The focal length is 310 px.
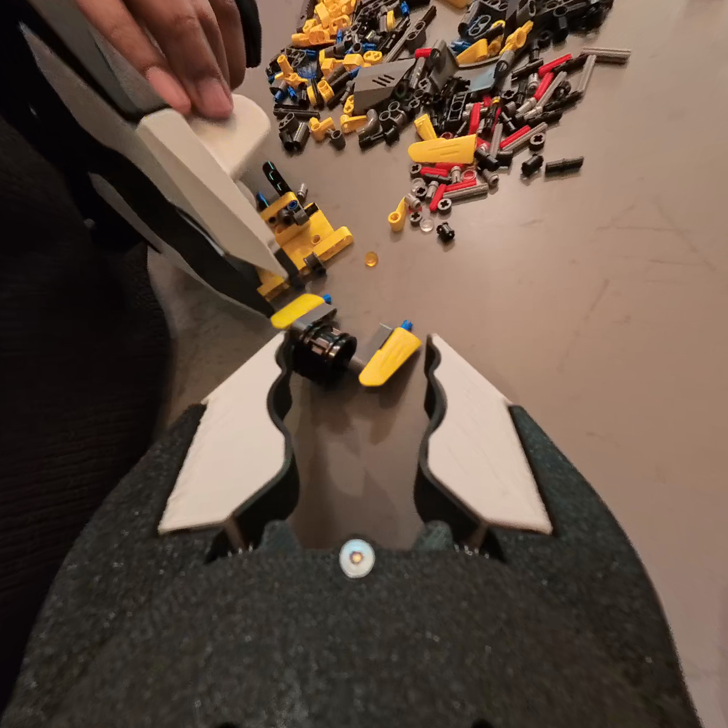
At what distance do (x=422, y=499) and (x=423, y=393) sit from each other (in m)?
0.077

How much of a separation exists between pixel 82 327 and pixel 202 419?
15.2cm

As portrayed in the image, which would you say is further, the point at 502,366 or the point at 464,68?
the point at 464,68

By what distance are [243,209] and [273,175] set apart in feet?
0.255

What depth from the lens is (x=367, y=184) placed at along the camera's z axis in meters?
0.197

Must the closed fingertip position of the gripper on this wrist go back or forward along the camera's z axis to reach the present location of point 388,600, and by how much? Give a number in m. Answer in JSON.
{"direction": "back", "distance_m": 0.106}

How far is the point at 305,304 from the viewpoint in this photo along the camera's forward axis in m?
0.170

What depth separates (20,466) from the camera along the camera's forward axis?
0.139 metres

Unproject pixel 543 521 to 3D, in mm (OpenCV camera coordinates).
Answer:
(36, 32, 61)

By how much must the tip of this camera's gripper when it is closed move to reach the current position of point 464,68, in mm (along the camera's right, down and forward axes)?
(63, -170, 38)

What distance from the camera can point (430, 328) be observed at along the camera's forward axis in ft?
0.523

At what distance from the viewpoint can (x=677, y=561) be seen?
108mm

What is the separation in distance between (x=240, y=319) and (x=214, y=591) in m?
0.179

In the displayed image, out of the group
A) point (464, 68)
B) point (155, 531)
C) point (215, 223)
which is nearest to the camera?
point (155, 531)

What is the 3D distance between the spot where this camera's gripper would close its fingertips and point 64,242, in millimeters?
189

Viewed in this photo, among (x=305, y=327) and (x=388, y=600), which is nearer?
(x=388, y=600)

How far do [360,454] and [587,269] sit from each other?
0.139m

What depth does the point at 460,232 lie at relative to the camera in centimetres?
16.7

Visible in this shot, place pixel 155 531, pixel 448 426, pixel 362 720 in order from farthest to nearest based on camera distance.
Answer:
1. pixel 448 426
2. pixel 155 531
3. pixel 362 720

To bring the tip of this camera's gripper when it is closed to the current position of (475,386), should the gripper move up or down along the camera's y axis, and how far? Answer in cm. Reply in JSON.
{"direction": "down", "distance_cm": 2.2}

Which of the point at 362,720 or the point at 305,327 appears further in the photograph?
the point at 305,327

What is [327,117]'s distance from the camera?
8.85 inches

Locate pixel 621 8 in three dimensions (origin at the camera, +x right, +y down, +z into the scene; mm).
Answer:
(141, -195, 168)

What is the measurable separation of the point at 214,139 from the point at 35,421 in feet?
0.508

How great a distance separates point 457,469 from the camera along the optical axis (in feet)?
0.236

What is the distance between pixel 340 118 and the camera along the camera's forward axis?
221 millimetres

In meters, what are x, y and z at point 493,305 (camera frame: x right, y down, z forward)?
(0.064, -0.029, 0.152)
